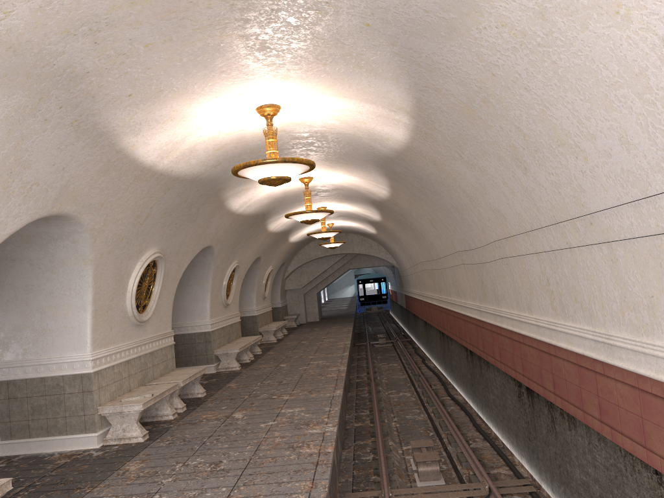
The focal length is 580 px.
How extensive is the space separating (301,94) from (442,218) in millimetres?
4199

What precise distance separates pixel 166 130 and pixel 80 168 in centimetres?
108

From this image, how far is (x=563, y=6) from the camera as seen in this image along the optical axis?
117 inches

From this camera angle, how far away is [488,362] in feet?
32.7

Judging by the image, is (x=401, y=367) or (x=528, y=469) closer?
(x=528, y=469)

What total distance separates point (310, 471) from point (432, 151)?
3886 millimetres

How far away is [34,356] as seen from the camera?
7588mm

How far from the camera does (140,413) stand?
301 inches

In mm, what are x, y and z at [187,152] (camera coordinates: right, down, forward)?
(-1889, -1261, 7528)

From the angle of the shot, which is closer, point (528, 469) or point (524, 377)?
point (524, 377)

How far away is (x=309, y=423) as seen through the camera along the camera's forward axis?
7.66 metres

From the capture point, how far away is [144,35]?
455 centimetres

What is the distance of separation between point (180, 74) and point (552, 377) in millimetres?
4954

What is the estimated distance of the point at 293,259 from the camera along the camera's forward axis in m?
26.1

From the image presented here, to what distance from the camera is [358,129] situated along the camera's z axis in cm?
762

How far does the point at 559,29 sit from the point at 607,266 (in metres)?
2.04

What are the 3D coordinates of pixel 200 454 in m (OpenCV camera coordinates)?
(-1.53, 2.39, 6.68)

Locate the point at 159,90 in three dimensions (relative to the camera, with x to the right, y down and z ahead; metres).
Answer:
(-1.67, -1.54, 5.58)

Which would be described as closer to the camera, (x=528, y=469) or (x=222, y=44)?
(x=222, y=44)

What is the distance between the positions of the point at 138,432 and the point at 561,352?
17.6ft

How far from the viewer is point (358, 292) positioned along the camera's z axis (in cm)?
3733

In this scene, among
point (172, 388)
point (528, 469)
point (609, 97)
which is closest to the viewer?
point (609, 97)

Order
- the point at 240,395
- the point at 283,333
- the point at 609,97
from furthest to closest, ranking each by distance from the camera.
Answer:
the point at 283,333 → the point at 240,395 → the point at 609,97
